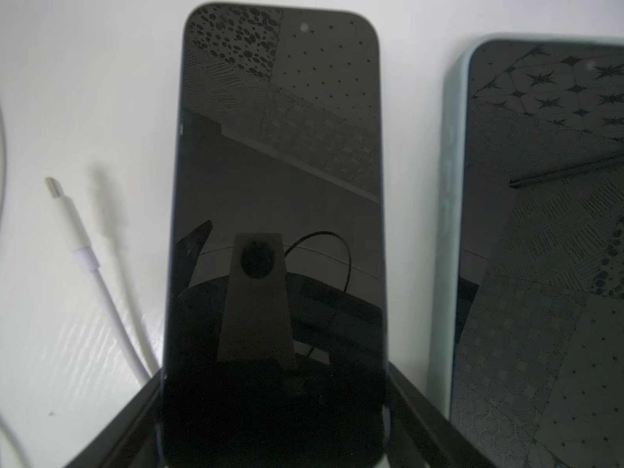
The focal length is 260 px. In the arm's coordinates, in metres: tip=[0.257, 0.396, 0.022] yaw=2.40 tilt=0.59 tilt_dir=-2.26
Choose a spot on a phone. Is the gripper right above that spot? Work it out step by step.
Phone: pixel (276, 162)
Spot straight below the gripper: (275, 378)
Error right in the picture ≈ 0.000 m
Error up in the picture ≈ 0.073 m
Picture right, in the arm's axes = (cos(yaw), sin(yaw)) = (cos(2.40), sin(2.40)) = (-0.737, 0.675)
Picture up, in the arm's axes = (-sin(yaw), cos(yaw)) = (-0.675, -0.737)
Move = error right × picture right + error up × picture up = 0.000 × (-0.737, 0.675) + 0.073 × (-0.675, -0.737) = (-0.049, -0.054) m
Goal = tip + move = (0.257, 0.396) + (-0.049, -0.054) = (0.208, 0.342) m
Length of the move = √((-0.049)² + (-0.054)²) = 0.073 m
Lined up (within 0.02 m)? 0.073 ≥ 0.02, so no
